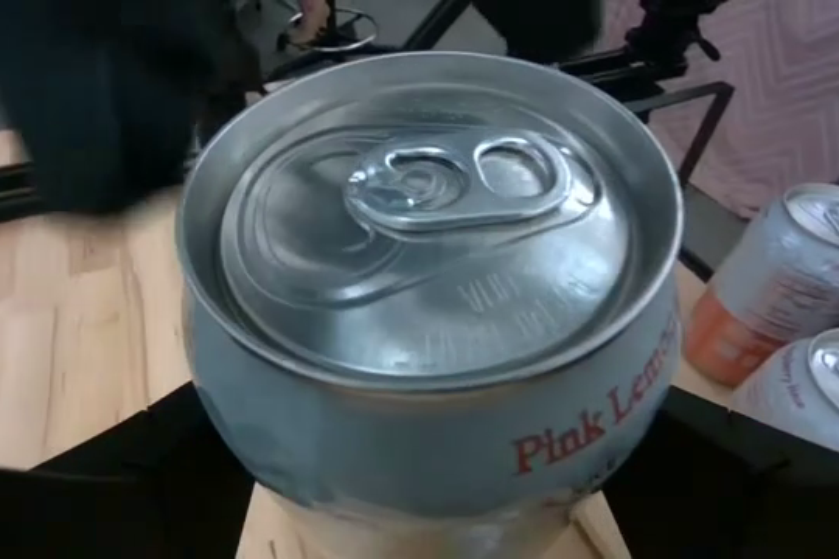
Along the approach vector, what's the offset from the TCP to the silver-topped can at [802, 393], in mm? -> Something like 81 millimetres.
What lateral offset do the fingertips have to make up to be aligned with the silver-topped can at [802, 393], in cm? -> I'd say 16.6 centimetres to the right.
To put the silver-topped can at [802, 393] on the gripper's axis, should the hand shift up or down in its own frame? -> Move down.
